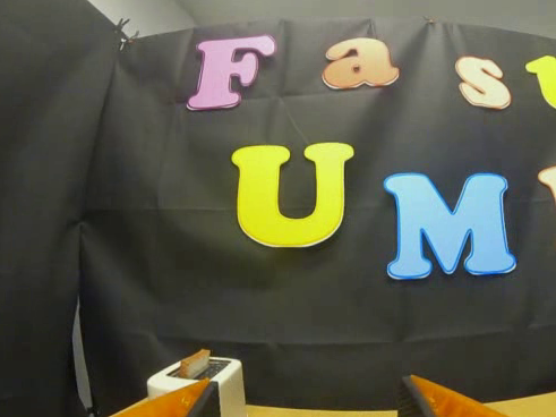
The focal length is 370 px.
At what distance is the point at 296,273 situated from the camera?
873 mm

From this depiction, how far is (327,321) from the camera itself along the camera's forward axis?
81.9 centimetres

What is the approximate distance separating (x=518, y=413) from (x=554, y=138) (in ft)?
2.989

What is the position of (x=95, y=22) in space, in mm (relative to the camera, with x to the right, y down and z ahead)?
(-716, -834, 1129)

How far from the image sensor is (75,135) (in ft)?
3.398

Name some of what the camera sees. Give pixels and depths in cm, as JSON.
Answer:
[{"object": "white toaster", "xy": [232, 400], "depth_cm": 57.2}]

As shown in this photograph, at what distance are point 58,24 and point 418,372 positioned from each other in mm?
1625

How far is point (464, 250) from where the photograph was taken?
831mm

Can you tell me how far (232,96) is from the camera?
3.596 ft

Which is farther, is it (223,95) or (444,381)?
(223,95)

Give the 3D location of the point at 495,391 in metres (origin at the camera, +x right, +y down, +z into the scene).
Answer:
(0.524, 0.505, 0.683)

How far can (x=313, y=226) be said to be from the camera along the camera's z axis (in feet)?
2.990

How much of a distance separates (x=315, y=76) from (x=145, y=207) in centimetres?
67.6

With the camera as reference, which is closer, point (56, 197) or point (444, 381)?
point (444, 381)

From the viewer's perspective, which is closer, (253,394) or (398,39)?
(253,394)

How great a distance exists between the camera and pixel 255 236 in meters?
0.923

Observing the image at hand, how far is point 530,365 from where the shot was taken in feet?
2.255

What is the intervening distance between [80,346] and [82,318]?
95 millimetres
